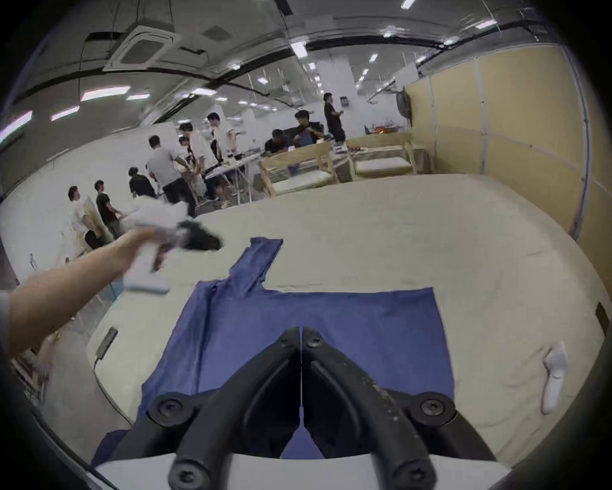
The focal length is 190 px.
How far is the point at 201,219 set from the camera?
1.11 metres

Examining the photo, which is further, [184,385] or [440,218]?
[440,218]

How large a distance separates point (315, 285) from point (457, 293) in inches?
12.28

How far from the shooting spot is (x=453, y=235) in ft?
1.39

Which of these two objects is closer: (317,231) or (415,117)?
(317,231)

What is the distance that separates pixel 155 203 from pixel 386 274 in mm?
511

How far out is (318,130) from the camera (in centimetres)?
285.8

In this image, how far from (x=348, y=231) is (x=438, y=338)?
1.288 feet

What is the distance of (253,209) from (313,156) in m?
0.52

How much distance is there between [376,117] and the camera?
5.17 metres

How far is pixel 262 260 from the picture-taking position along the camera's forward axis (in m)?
0.55

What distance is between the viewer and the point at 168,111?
15.638 ft

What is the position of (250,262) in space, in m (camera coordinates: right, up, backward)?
(-0.169, -0.054, -0.556)

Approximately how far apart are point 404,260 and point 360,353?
0.815ft

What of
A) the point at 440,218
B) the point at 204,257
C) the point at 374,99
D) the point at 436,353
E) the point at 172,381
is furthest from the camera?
the point at 374,99

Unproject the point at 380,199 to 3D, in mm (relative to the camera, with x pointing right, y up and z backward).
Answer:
(300, 183, -709)

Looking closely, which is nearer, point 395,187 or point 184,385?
point 184,385

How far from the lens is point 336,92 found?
4.83 meters

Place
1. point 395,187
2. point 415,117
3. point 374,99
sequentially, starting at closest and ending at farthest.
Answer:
point 395,187 < point 415,117 < point 374,99

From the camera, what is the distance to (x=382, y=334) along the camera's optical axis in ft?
0.92

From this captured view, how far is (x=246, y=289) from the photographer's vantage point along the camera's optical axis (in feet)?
1.51

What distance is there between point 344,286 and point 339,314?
72 millimetres

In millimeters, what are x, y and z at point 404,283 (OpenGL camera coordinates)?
(207, -80, -355)
